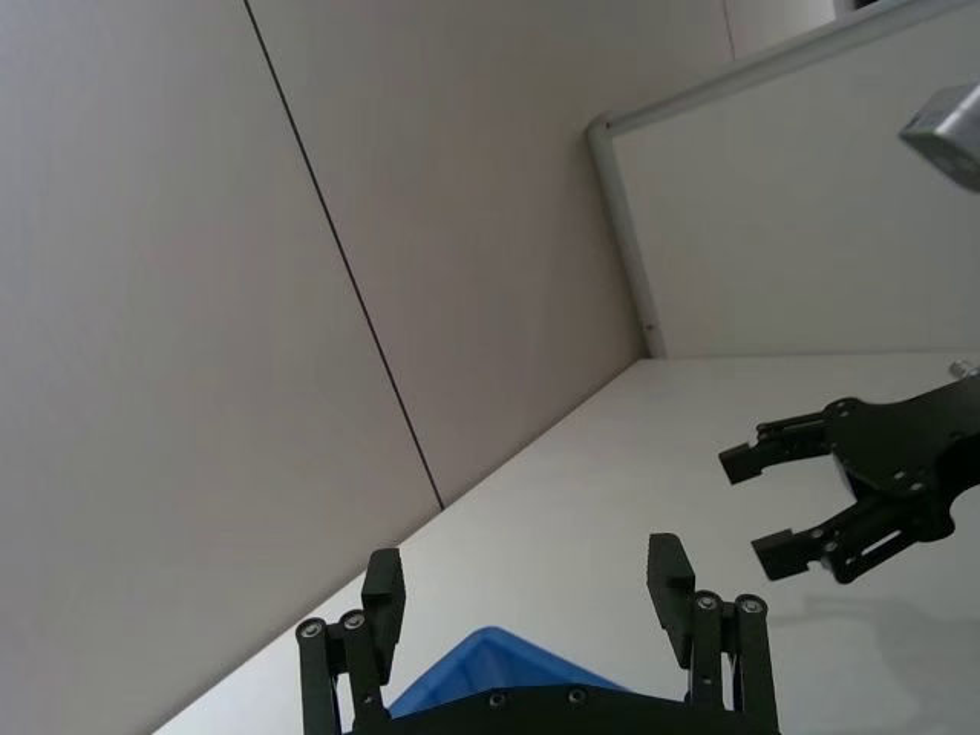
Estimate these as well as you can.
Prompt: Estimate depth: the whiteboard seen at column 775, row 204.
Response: Roughly 0.695 m from the viewpoint.

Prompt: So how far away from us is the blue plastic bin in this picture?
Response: The camera is 0.332 m from the blue plastic bin.

